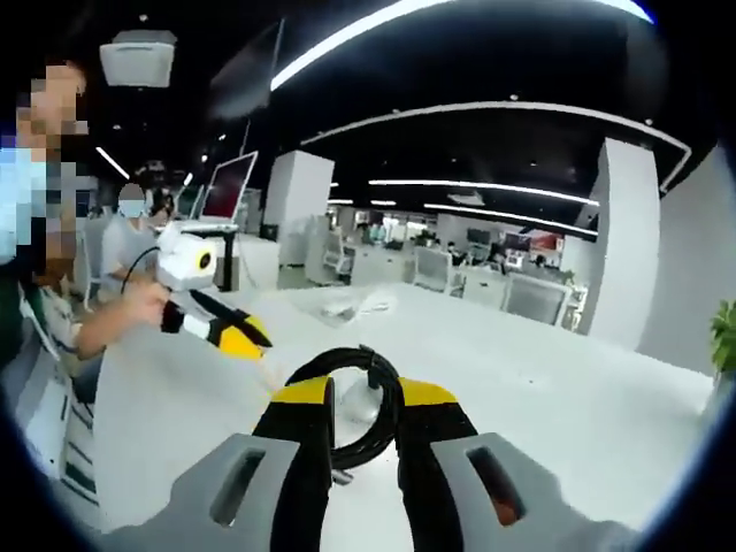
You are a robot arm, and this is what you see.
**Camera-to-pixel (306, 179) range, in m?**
4.72

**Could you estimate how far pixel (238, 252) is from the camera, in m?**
1.92

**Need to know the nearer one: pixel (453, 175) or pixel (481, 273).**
pixel (481, 273)

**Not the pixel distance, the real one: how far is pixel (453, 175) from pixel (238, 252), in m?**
4.22

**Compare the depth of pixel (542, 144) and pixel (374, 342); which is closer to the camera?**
pixel (374, 342)

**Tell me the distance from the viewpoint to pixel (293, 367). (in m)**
0.34

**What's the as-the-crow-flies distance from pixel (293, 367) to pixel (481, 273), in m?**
2.53

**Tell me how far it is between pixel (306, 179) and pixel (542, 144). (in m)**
4.37

